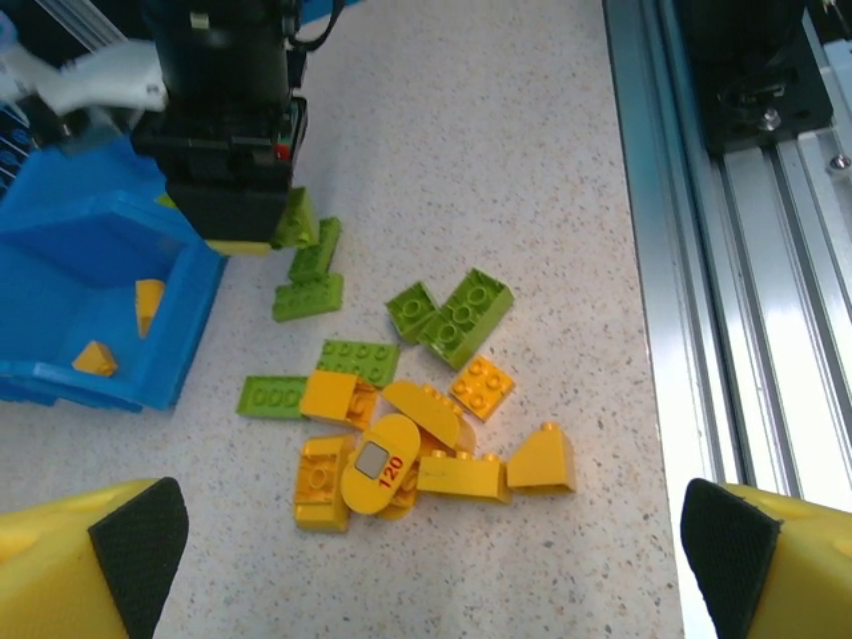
**Question:** Ignoring left-right and up-down, how far ahead of the fingers along the gripper's axis is the orange lego located at (483, 385) in cm? Answer in JSON.
**Answer:** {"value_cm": 20.8}

**Question:** How much lateral travel brings the tool tip in line with the orange lego located at (483, 385) in cm? Answer in JSON. Use signs: + is right.
**Answer:** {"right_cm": 3.2}

**Question:** What is the forward (approach-axis) distance from the jaw tips to the long green brick located at (270, 398) in cm? Answer in JSON.
**Answer:** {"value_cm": 25.8}

**Question:** Along the gripper's axis, how far is the lime-green lego located at (321, 296) ahead of the jaws in cm? Answer in JSON.
**Answer:** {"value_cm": 31.4}

**Question:** Compute the lateral displacement of the lime-green lego located at (321, 296) from the center of the fingertips. In cm, please. Answer in JSON. Use signs: + is right.
**Answer:** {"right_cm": -9.2}

**Question:** Which way, and how far, should the hand shift sideways to be centered on the long green brick located at (270, 398) in cm? Answer in JSON. Use signs: + is right.
**Answer:** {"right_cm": -12.6}

